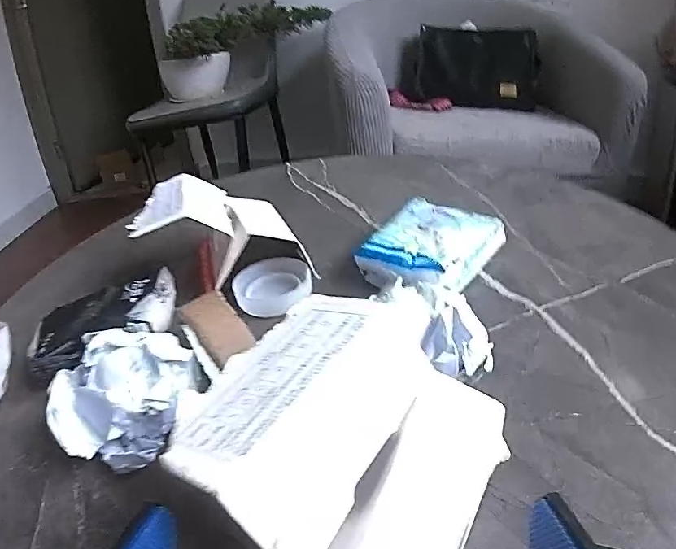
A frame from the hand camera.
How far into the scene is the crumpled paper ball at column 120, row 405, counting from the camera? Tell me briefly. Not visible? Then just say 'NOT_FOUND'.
0.154 m, roughly.

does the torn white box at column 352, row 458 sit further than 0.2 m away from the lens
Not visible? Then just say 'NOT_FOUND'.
no

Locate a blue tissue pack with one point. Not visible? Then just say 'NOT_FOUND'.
column 429, row 242

